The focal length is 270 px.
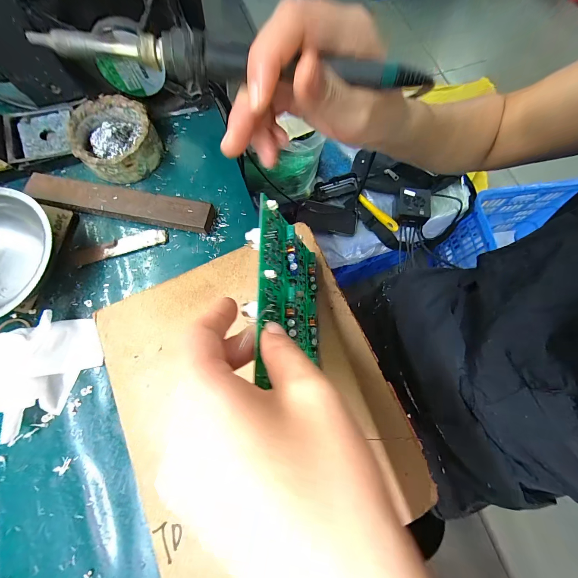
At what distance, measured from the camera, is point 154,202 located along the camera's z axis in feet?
0.905

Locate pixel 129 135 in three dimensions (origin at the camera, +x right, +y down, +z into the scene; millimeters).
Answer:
(-180, -173, 304)

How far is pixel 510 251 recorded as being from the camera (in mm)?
243

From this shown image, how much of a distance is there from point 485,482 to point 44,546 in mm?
467

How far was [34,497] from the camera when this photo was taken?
0.222m

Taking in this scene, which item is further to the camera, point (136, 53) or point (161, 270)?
point (161, 270)

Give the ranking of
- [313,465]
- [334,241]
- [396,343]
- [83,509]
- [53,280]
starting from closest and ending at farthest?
[313,465], [83,509], [53,280], [396,343], [334,241]

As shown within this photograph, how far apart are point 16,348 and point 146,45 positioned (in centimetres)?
26.4

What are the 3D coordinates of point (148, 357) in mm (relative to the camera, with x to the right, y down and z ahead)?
(-122, 60, 234)

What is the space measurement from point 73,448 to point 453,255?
107.2 cm

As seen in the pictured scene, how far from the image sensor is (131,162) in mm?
280

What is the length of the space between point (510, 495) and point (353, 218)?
56.7cm

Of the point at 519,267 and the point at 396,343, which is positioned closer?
the point at 519,267

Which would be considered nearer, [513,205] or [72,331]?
[72,331]

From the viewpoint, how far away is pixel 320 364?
0.221m

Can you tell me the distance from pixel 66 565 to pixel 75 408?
0.373 feet

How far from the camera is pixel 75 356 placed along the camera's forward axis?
247mm

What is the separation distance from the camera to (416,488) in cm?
20.8

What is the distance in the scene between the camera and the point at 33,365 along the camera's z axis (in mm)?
236

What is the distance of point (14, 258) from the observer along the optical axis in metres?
0.275

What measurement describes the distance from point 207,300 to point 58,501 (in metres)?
0.200

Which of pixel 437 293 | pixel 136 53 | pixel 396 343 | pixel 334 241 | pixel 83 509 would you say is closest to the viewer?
pixel 136 53

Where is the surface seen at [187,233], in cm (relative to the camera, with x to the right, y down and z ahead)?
(-10.7, -5.8, 28.3)
